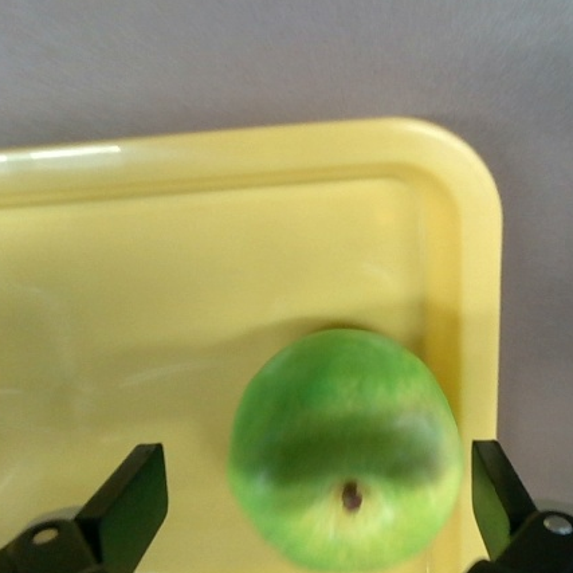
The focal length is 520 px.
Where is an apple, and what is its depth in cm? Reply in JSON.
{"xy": [346, 466], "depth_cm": 15.9}
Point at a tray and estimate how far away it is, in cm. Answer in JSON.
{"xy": [191, 154], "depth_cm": 16.6}
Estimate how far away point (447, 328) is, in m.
0.197
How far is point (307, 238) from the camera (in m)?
0.202
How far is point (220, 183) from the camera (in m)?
0.184
